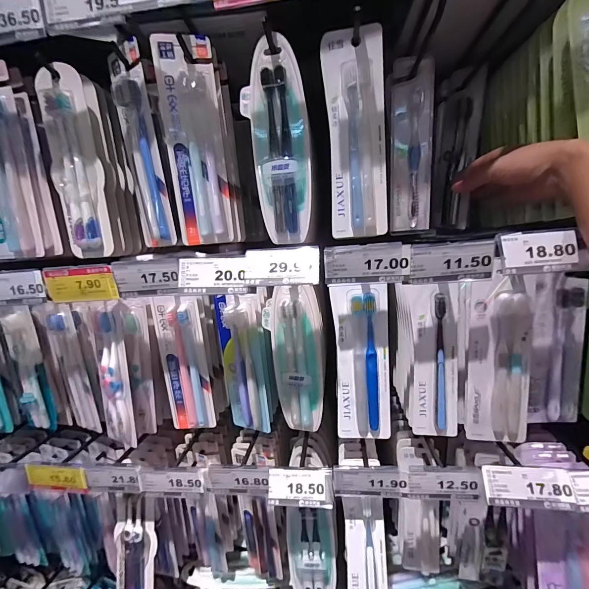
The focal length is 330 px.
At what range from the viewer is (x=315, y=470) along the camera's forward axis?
41.8 cm

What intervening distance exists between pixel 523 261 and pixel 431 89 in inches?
11.31

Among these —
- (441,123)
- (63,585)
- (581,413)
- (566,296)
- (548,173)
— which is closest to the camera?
(548,173)

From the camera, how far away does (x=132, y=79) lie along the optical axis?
1.242 ft

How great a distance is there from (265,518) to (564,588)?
1.371 feet

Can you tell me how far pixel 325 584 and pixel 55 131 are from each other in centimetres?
72.8

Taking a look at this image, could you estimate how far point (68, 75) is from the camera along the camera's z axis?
0.40 m

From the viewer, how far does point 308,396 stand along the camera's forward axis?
465 millimetres

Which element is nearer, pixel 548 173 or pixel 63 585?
pixel 548 173

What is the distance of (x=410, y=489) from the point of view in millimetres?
408

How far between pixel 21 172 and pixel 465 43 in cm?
64.2

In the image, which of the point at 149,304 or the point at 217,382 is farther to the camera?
the point at 217,382

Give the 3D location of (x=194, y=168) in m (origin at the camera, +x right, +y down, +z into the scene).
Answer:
(-0.122, -0.155, 0.404)

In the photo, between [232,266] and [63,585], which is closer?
[232,266]

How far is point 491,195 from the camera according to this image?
1.613ft

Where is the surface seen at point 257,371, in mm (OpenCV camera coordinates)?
(-51, 106, 455)

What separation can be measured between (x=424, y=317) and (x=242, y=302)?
235 millimetres

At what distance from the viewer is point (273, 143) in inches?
15.82

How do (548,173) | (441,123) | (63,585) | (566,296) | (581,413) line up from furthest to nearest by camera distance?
1. (63,585)
2. (441,123)
3. (581,413)
4. (566,296)
5. (548,173)

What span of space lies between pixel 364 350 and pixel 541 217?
0.958 feet

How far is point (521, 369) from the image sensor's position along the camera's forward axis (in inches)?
16.01

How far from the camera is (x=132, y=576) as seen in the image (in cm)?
51.6

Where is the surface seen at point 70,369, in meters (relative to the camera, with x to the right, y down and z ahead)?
(-0.327, 0.109, 0.481)
